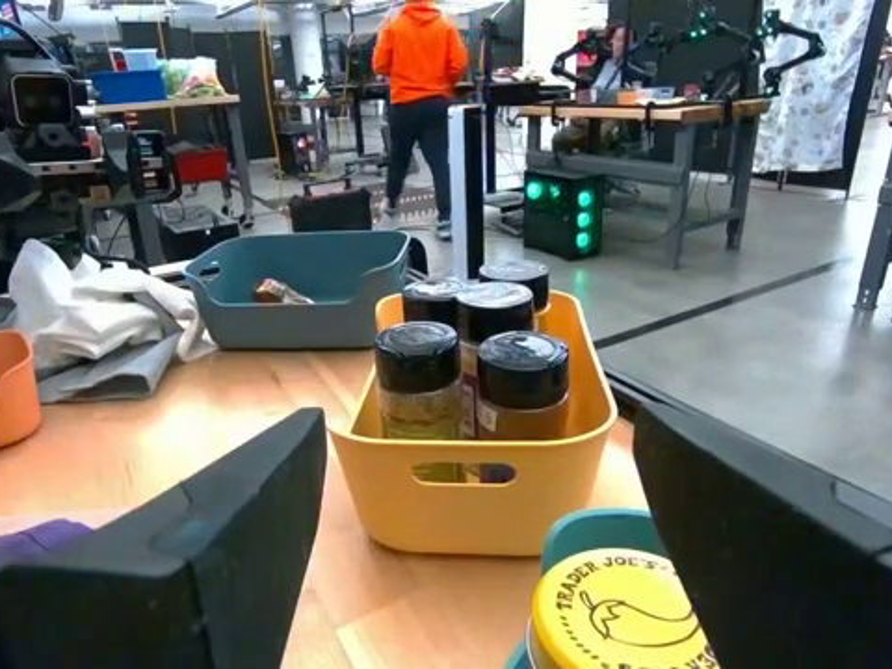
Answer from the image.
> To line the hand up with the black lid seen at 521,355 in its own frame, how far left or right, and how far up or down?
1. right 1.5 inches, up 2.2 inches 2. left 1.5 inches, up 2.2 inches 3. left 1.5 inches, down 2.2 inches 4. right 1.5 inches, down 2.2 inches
4
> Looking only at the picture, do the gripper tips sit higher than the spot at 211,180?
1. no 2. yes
1
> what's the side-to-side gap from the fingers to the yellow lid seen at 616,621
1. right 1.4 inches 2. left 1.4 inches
1
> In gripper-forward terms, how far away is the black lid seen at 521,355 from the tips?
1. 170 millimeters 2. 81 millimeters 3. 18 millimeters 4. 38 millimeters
1
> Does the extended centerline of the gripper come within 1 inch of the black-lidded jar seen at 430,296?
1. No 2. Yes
1
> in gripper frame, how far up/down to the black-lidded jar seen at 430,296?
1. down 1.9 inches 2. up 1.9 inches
1
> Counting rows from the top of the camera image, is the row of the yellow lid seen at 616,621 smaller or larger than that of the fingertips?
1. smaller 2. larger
2
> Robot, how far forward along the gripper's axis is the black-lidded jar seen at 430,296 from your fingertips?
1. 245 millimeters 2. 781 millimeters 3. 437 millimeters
1
